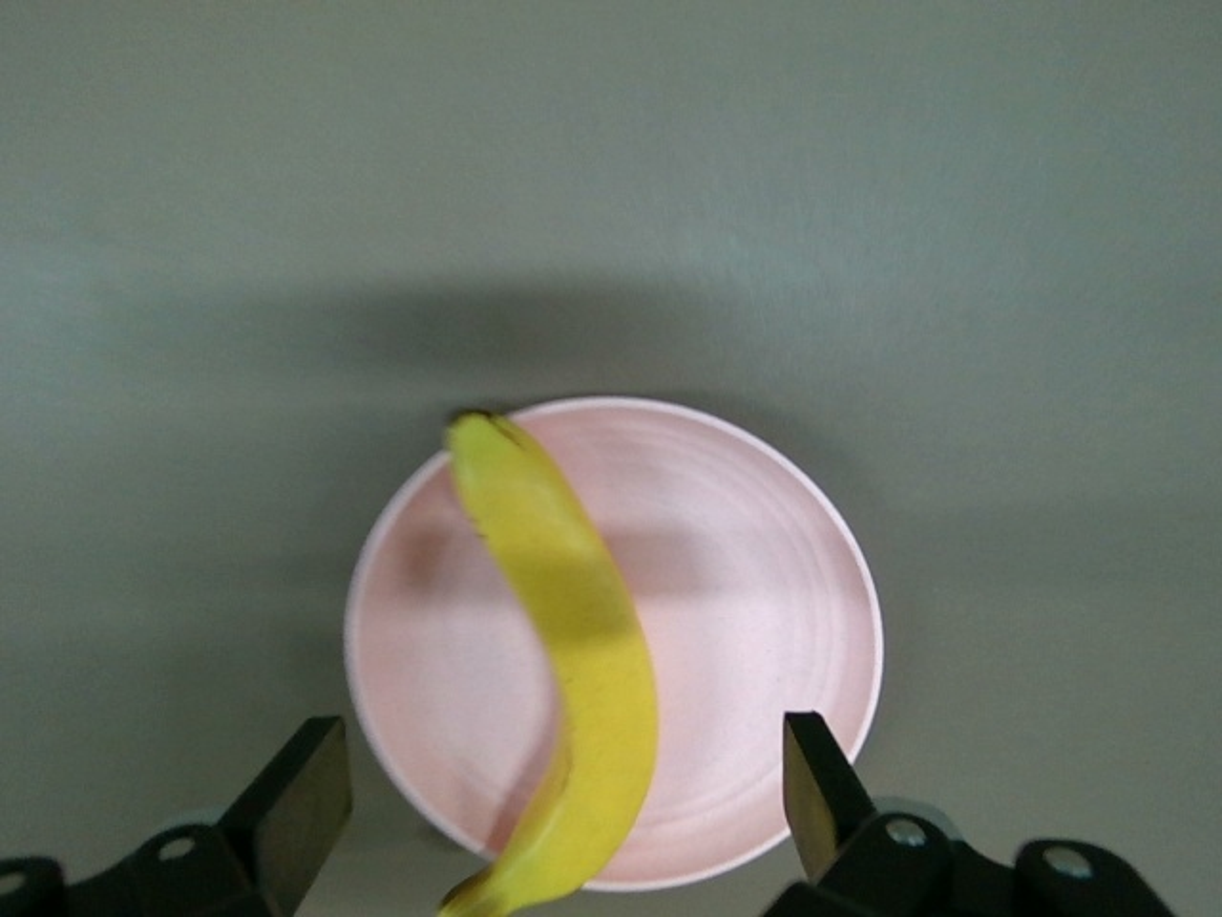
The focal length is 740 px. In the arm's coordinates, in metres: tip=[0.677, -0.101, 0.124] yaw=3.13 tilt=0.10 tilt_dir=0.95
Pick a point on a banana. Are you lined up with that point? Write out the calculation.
Banana: at (585, 652)
Where the gripper would land: (596, 586)
Gap right in the image: about -0.005 m
Gap up in the image: about -0.023 m
Image right, in the arm's axes = (cos(yaw), sin(yaw)) = (cos(3.13), sin(3.13)) = (-1.000, 0.012)
Image up, in the arm's axes = (-sin(yaw), cos(yaw)) = (-0.012, -1.000)
Move = gap right * image right + gap up * image up = -0.005 * (-1.000, 0.012) + (-0.023) * (-0.012, -1.000) = (0.005, 0.023) m
Target = tip + move = (0.677, -0.101) + (0.005, 0.023) = (0.682, -0.078) m
Length of the move = sqrt(0.005^2 + 0.023^2) = 0.024 m
Lined up (within 0.02 m)? 0.024 >= 0.02, so no
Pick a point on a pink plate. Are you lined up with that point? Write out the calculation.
Pink plate: at (745, 612)
Where the gripper would land: (596, 586)
Gap right in the image: about 0.054 m
Gap up in the image: about -0.022 m
Image right, in the arm's axes = (cos(yaw), sin(yaw)) = (cos(3.13), sin(3.13)) = (-1.000, 0.012)
Image up, in the arm's axes = (-sin(yaw), cos(yaw)) = (-0.012, -1.000)
Move = gap right * image right + gap up * image up = 0.054 * (-1.000, 0.012) + (-0.022) * (-0.012, -1.000) = (-0.054, 0.023) m
Target = tip + move = (0.677, -0.101) + (-0.054, 0.023) = (0.623, -0.078) m
Length of the move = sqrt((-0.054)^2 + 0.023^2) = 0.059 m
Lined up (within 0.02 m)? 0.059 >= 0.02, so no
